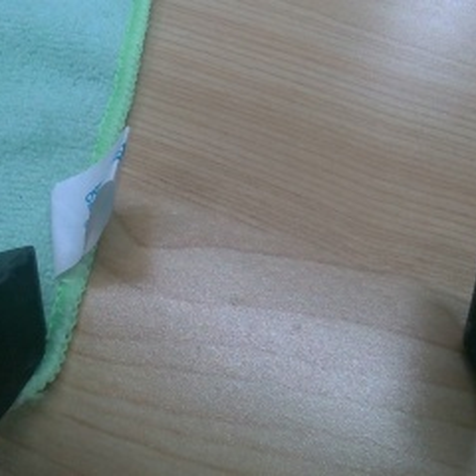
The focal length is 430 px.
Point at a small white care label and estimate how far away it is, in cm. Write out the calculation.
Location: (84, 193)
Edges: (52, 192), (112, 205)
Size in pixels = √((112 − 52)² + (205 − 192)²) = 61 px
Actual size ≈ 1.5 cm
Depth = focal length × actual size ÷ size in pixels = 430 × 1.5 ÷ 61 = 10.6 cm
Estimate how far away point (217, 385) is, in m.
0.095
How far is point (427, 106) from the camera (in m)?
0.130
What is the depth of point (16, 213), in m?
0.113
